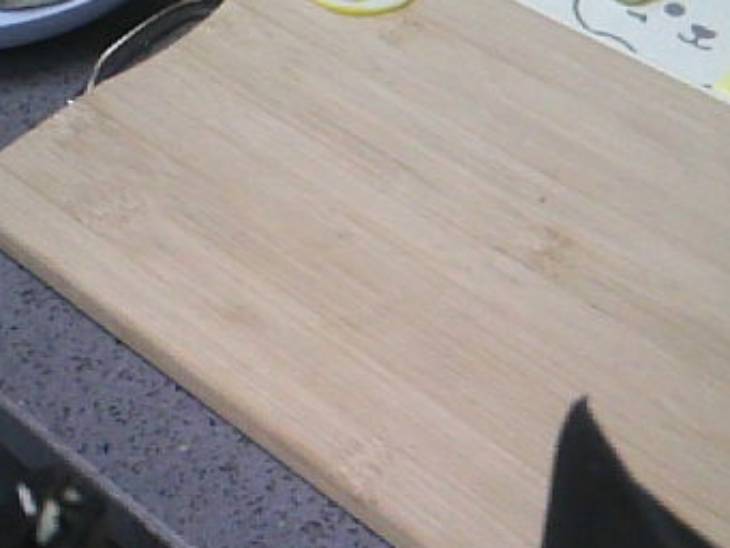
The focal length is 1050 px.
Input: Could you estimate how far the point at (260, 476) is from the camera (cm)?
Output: Looks like 33 cm.
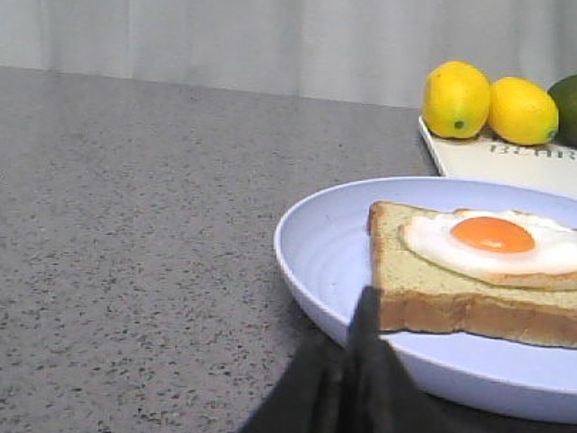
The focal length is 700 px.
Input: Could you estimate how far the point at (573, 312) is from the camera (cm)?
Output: Looks like 30 cm.
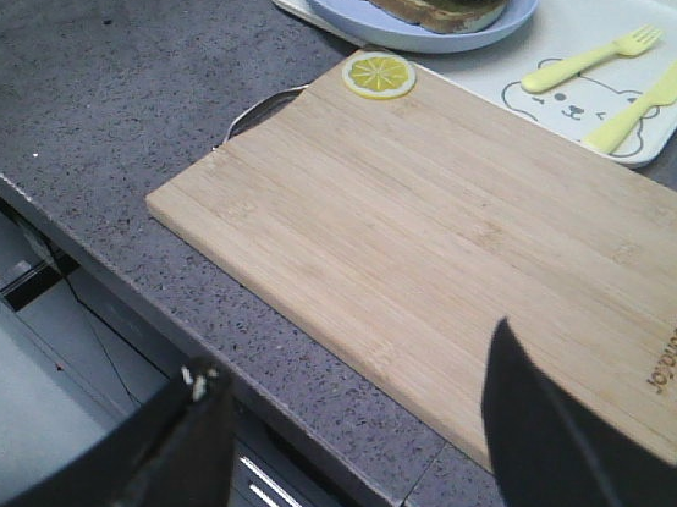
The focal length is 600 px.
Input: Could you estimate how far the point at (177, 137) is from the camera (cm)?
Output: Looks like 45 cm.
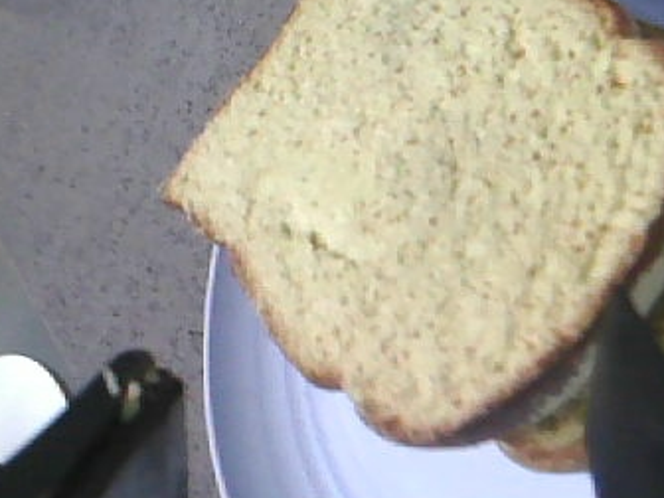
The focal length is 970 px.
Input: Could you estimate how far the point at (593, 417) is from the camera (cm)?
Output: Looks like 11 cm.
